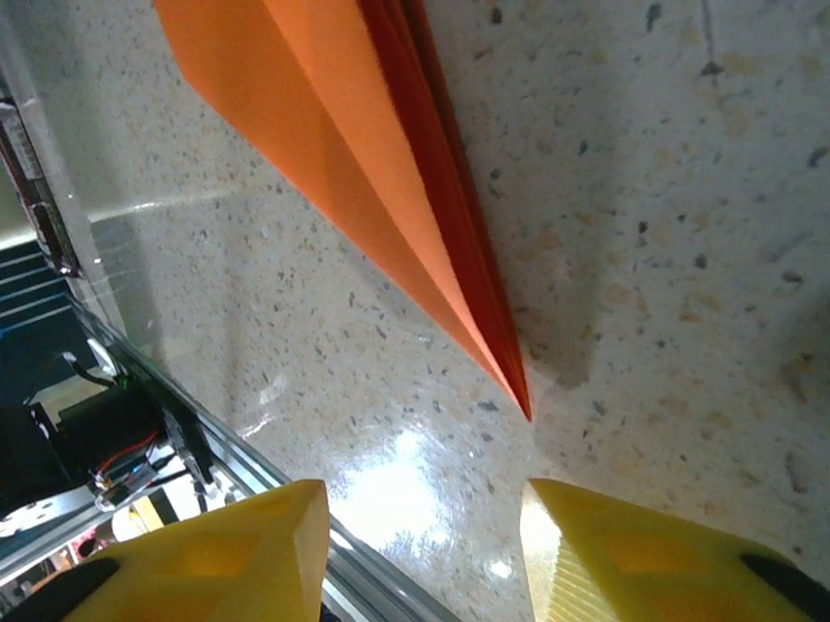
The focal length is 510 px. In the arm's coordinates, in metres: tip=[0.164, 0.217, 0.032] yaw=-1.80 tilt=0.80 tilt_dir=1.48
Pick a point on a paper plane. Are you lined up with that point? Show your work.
Paper plane: at (336, 169)
Going straight down, the gripper lands at: (507, 434)
Gap right in the picture ~ -0.046 m
Gap up in the picture ~ 0.048 m
Picture right, in the arm's axes = (cos(yaw), sin(yaw)) = (cos(-1.80), sin(-1.80)) = (-0.227, -0.974)
Picture up, in the arm's axes = (-sin(yaw), cos(yaw)) = (0.974, -0.227)
Move = gap right * picture right + gap up * picture up = -0.046 * (-0.227, -0.974) + 0.048 * (0.974, -0.227) = (0.057, 0.034) m
Target = tip + move = (0.164, 0.217) + (0.057, 0.034) = (0.221, 0.251) m
Distance to move = sqrt(0.057**2 + 0.034**2) = 0.066 m
Lined up (within 0.02 m)? 0.066 >= 0.02, so no
